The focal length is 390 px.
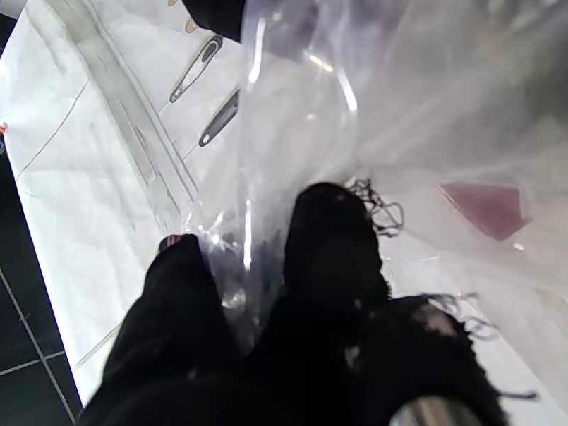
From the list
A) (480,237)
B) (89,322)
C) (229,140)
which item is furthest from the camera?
(89,322)

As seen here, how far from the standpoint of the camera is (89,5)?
2.734ft

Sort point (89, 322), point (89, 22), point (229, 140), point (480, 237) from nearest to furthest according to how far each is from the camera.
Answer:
point (480, 237), point (229, 140), point (89, 322), point (89, 22)

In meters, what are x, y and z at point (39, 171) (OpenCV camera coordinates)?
(-0.559, -0.094, 0.877)

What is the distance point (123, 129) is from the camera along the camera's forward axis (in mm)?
765

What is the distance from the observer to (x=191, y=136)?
685 mm

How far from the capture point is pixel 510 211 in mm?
440

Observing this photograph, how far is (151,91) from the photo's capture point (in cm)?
74.6

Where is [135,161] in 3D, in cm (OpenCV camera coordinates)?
(-28.7, -9.9, 74.0)

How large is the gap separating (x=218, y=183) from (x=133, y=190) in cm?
19.6

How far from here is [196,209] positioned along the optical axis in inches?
25.90

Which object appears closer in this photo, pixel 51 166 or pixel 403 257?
pixel 403 257

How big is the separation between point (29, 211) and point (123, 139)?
314mm

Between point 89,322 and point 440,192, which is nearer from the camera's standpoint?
point 440,192

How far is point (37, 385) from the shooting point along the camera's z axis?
6.069ft

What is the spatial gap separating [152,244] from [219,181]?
173 mm

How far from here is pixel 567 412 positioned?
396 millimetres

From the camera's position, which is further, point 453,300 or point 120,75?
point 120,75

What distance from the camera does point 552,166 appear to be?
46.0 cm

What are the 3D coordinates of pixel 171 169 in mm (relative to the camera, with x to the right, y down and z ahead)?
(-204, -78, 697)

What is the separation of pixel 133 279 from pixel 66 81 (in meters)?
0.489

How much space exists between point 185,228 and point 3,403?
1.735 meters

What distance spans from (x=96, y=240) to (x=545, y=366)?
747mm
